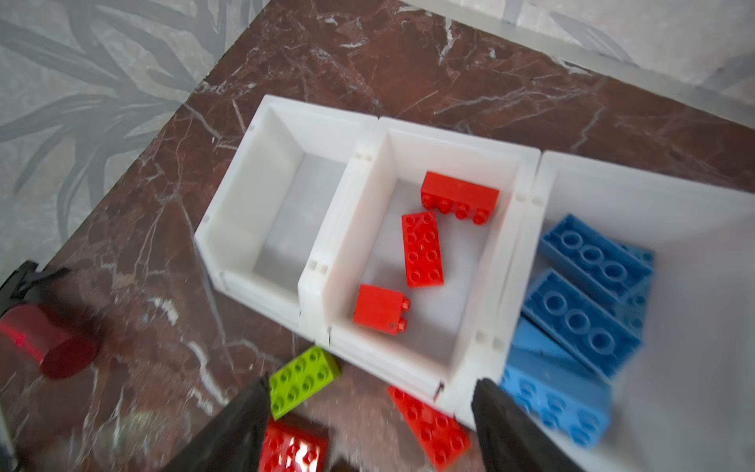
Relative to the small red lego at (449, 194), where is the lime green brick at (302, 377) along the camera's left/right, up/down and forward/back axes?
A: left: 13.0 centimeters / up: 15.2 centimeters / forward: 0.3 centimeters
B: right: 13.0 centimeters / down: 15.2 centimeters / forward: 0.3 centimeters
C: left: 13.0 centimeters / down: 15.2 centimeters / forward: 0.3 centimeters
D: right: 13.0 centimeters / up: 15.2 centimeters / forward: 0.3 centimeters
C
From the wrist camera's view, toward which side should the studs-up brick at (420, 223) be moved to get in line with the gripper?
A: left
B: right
A
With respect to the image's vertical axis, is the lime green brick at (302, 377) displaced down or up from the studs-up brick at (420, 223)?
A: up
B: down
B
